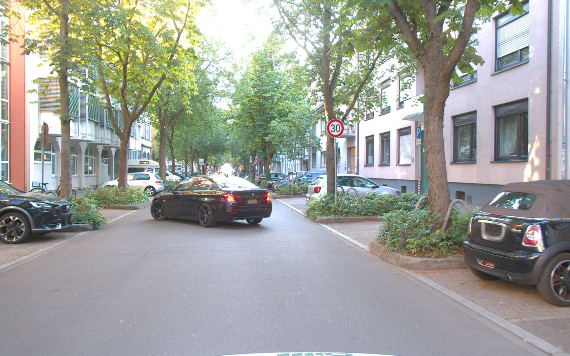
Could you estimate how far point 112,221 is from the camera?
1555 cm

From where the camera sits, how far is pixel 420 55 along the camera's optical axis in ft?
28.6

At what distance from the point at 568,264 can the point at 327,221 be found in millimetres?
9447

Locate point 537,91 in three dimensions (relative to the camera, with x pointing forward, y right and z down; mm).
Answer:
(14858, 7668, -2478)

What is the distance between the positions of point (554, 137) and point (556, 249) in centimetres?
981

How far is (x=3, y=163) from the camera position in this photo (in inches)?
900

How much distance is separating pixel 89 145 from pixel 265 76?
1475cm

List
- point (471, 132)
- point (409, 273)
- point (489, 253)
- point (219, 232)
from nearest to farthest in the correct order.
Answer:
point (489, 253), point (409, 273), point (219, 232), point (471, 132)

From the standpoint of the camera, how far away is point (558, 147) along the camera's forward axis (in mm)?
13885

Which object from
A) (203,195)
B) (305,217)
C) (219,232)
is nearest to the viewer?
(219,232)

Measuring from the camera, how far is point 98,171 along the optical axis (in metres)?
39.2

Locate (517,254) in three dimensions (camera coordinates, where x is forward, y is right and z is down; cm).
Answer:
(588, 279, 92)

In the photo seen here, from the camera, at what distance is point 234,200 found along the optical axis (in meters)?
13.0

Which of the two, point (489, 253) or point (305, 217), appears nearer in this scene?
point (489, 253)

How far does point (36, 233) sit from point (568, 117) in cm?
1404

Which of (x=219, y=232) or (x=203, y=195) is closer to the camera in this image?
(x=219, y=232)

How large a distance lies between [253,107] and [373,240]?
33507 millimetres

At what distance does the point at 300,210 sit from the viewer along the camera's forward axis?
1968 centimetres

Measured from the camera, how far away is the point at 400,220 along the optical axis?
8.68 m

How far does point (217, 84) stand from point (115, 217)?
22683mm

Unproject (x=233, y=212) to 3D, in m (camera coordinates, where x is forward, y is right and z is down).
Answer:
(12.87, -1.50, 0.96)

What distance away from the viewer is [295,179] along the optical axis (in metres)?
32.3

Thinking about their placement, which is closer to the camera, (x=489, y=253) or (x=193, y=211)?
(x=489, y=253)
